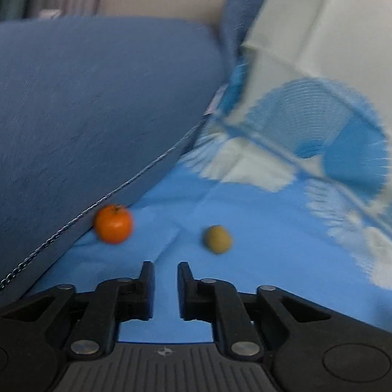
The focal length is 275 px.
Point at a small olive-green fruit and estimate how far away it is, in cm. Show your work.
Location: (216, 238)
Endpoints: (208, 227), (226, 252)
Span in pixels = √((226 - 208)² + (252 - 227)²) = 31 px
Actual span ≈ 3.1 cm
Distance = focal length × actual span / span in pixels = 275 × 3.1 / 31 = 27.5 cm
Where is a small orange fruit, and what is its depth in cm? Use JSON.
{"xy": [114, 228], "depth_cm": 25.2}
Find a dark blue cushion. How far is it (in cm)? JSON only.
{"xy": [27, 122], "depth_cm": 13.7}
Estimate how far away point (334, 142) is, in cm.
38.2
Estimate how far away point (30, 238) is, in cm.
17.3
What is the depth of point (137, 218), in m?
0.29
